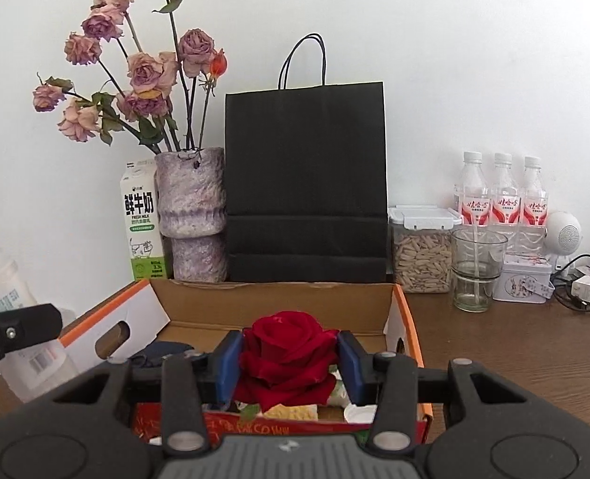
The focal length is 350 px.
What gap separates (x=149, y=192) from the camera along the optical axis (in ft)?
1.98

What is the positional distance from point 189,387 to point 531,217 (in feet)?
2.05

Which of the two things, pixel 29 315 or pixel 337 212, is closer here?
pixel 29 315

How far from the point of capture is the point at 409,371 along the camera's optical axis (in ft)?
0.28

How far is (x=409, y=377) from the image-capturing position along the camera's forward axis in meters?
0.08

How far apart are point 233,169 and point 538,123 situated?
22.21 inches

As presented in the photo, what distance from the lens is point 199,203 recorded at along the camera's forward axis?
56.2 cm

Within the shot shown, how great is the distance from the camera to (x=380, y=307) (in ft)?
1.33

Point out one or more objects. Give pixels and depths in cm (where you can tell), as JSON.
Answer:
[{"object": "black paper bag", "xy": [306, 184], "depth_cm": 52.7}, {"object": "milk carton", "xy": [141, 222], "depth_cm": 61.4}, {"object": "glass", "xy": [476, 269]}, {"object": "seed jar", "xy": [422, 250], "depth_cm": 51.3}]

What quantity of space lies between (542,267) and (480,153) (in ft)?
0.70

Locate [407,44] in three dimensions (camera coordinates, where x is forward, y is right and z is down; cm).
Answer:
(53.4, 20.0, -35.0)

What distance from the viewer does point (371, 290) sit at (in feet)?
1.31

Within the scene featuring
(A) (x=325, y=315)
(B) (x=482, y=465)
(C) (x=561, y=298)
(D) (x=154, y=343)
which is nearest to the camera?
(B) (x=482, y=465)

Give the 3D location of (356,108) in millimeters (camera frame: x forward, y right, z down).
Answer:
(478, 89, -190)

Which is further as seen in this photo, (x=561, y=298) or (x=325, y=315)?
(x=561, y=298)

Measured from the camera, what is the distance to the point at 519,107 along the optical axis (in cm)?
51.5

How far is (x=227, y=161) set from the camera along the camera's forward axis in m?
0.54

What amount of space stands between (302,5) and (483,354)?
0.64 metres
